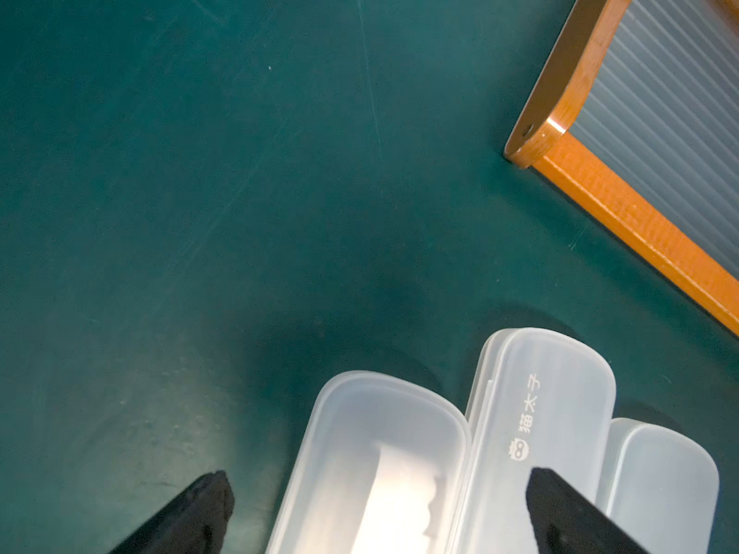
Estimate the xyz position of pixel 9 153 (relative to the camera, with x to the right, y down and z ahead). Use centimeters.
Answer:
(-13.6, -4.3, 12.5)

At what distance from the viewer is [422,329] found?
15.1 cm

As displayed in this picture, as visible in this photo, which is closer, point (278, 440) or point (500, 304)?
point (278, 440)

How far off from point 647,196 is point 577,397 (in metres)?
0.118

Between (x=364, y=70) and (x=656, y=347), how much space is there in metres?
0.222

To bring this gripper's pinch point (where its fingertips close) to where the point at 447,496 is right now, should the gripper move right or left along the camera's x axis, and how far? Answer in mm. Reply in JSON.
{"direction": "right", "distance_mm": 32}

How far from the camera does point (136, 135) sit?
0.442 feet

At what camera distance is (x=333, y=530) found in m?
0.120

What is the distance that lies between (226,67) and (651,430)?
0.882 feet

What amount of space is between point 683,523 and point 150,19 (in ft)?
1.137

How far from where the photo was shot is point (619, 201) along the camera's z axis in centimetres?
15.7

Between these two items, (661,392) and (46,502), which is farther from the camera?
(661,392)

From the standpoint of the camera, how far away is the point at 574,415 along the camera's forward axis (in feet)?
0.475

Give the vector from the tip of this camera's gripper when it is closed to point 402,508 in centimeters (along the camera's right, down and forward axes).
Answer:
(1.1, 3.5, 3.4)

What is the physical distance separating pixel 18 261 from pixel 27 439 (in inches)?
2.44

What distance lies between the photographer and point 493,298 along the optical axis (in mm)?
160

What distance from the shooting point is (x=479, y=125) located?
169 mm

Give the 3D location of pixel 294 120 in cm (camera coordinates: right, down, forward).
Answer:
(-3.4, -6.7, 14.9)

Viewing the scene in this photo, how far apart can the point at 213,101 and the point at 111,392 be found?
120mm

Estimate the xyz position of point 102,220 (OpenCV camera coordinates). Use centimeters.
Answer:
(-10.6, -2.1, 12.8)

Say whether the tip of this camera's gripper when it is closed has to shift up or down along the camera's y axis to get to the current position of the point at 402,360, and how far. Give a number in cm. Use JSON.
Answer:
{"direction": "up", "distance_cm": 1.9}

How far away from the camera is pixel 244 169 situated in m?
0.142

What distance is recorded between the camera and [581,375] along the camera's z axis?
0.148 m

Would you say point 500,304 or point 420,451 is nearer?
point 420,451

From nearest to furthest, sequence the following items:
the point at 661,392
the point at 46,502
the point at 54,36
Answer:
the point at 46,502
the point at 54,36
the point at 661,392

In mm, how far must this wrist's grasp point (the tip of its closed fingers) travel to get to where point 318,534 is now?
54

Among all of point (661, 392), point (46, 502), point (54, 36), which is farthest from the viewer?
point (661, 392)
